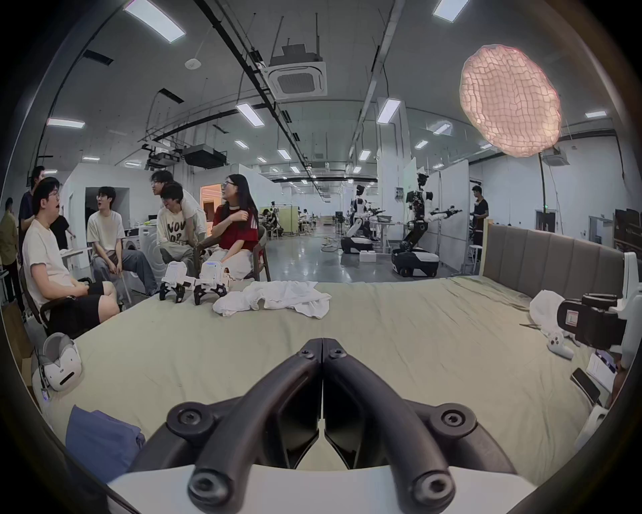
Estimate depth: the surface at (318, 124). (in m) around 6.067 m
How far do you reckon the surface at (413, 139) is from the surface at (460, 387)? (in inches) around 317.7 in
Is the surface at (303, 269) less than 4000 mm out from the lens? yes
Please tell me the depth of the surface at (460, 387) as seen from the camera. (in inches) around 11.0 in
